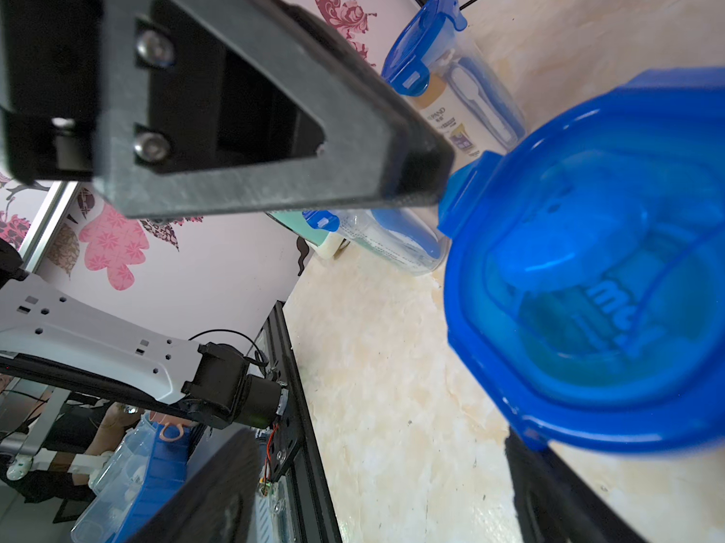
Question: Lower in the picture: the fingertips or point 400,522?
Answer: point 400,522

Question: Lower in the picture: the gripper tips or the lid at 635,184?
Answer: the gripper tips

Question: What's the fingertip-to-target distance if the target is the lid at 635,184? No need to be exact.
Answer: ~88 millimetres

